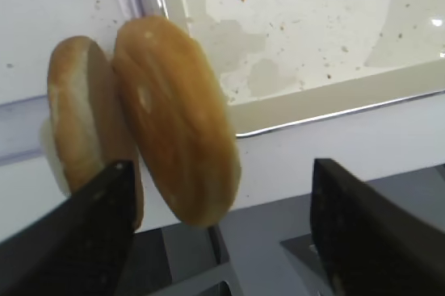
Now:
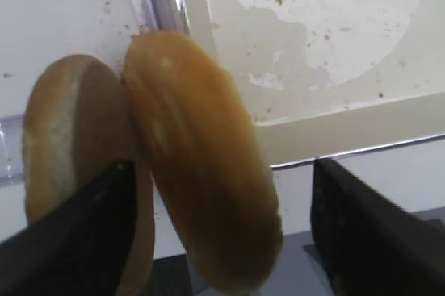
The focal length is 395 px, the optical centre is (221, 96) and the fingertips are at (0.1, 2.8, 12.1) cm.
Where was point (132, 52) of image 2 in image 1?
[121, 33]
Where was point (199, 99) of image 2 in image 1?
[177, 56]
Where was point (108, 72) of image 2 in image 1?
[103, 55]
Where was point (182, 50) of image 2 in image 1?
[162, 25]
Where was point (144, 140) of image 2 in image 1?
[131, 110]
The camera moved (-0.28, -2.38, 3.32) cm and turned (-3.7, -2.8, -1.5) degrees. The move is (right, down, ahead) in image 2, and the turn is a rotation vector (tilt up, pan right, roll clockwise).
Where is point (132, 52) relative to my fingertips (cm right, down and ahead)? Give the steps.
Match in image 1: (121, 33)
Lens distortion: small
Without the rotation = (121, 33) rotated by (3.7, 2.8, 1.5) degrees = (142, 5)
Disparity in y = 5 - 52 = -47 px
Pixels from centre = 5 - 96 = -91 px
Depth = (focal length * move down - pixels from centre * move ahead) / disparity = (395 * (-2.38) - (-91) * 3.32) / (-47) = (-940.1 - (-302.12)) / (-47) = -637.98 / (-47) = 13.6 cm
Right of the camera = (x - centre x) * depth / focal length = (132 - 221) * 13.6 / 395 = -3.1 cm
Down from the camera = (y - centre y) * depth / focal length = (52 - 96) * 13.6 / 395 = -1.5 cm
From the fingertips = (right, down, depth) - fingertips = (-3.1, -1.5, 13.6) - (0.1, 2.8, 12.1) = (-3.2, -4.3, 1.5) cm
Between the fingers? no
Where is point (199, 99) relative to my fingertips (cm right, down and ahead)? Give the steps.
Match in image 1: (177, 56)
Lens distortion: small
Without the rotation = (177, 56) rotated by (3.7, 2.8, 1.5) degrees = (198, 29)
Disparity in y = 29 - 99 = -70 px
Pixels from centre = 29 - 96 = -67 px
Depth = (focal length * move down - pixels from centre * move ahead) / disparity = (395 * (-2.38) - (-67) * 3.32) / (-70) = (-940.1 - (-222.44)) / (-70) = -717.66 / (-70) = 10.3 cm
Right of the camera = (x - centre x) * depth / focal length = (199 - 221) * 10.3 / 395 = -0.6 cm
Down from the camera = (y - centre y) * depth / focal length = (99 - 96) * 10.3 / 395 = 0.1 cm
From the fingertips = (right, down, depth) - fingertips = (-0.6, 0.1, 10.3) - (0.1, 2.8, 12.1) = (-0.7, -2.7, -1.8) cm
Between the fingers? no
